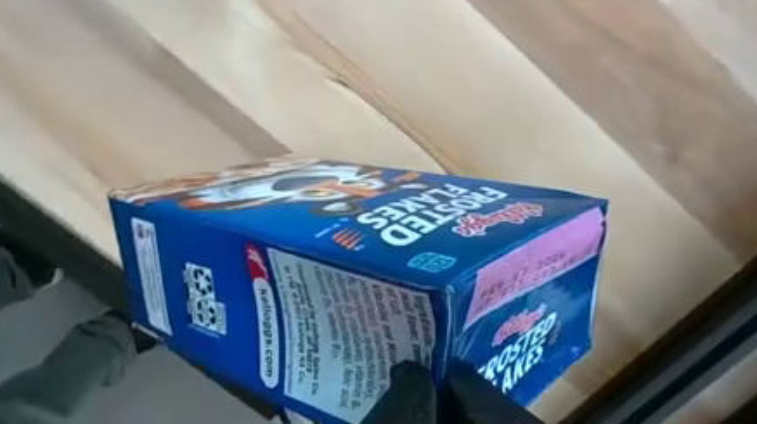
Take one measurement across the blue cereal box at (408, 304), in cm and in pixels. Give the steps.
True size ≈ 12.9 cm
Endpoints: (125, 270), (589, 326)
Size in the image = √((589 - 125)² + (326 - 270)²) = 467 px
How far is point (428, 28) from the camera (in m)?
0.216
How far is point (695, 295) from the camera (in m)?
0.250
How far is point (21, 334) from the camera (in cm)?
108.0
